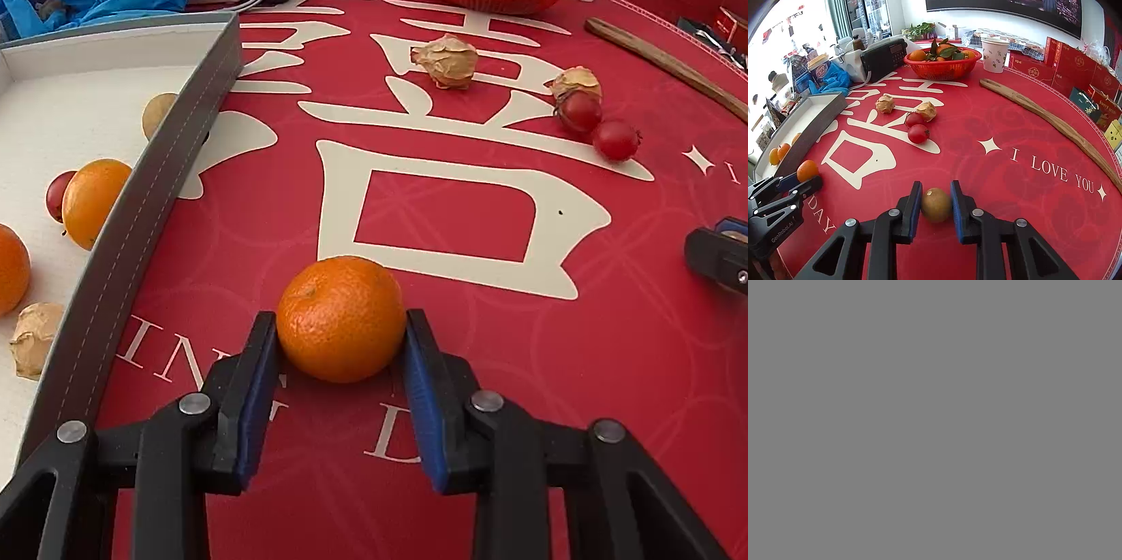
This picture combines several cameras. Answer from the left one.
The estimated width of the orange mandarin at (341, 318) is 34 mm.
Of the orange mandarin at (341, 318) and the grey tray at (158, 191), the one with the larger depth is the grey tray.
